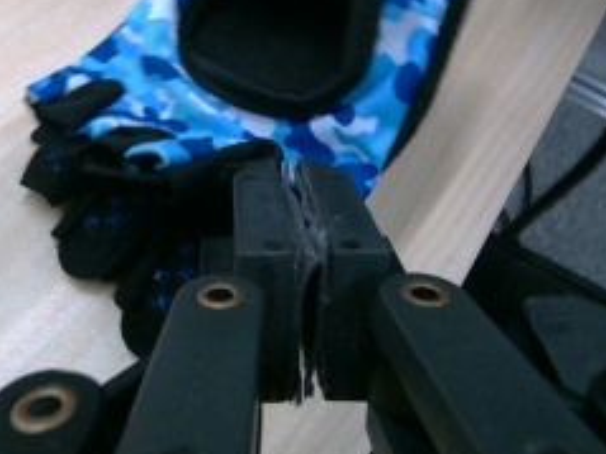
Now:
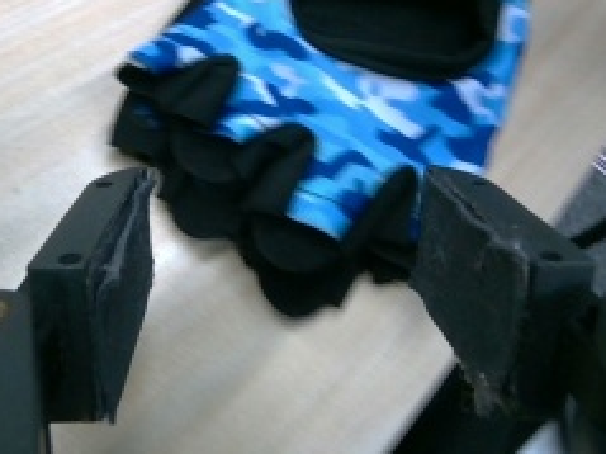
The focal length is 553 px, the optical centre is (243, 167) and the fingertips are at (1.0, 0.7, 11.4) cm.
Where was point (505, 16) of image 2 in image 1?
[388, 36]
